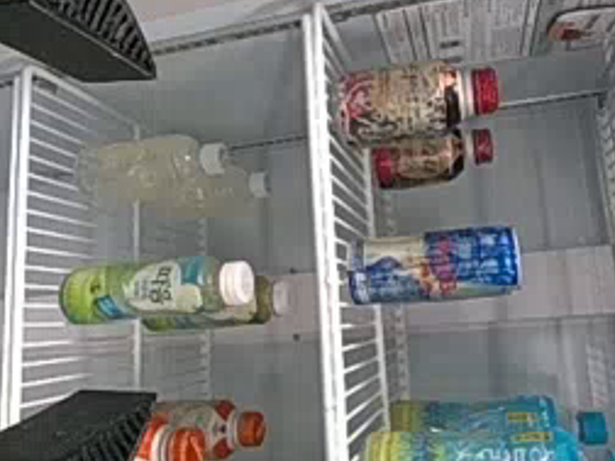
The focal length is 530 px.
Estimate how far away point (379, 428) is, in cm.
51.0
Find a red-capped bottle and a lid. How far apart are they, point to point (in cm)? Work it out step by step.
Red-capped bottle: pixel (418, 162), depth ≈ 56.4 cm
Lid: pixel (235, 271), depth ≈ 47.4 cm
Difference in the image plane ≈ 20.7 cm
Depth difference = 56.4 - 47.4 = 9.0 cm
Straight-line distance = √(difference in the image plane² + depth difference²) = √(20.7² + 9.0²) = 22.6 cm
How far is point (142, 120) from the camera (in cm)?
64.5
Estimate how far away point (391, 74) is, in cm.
42.7
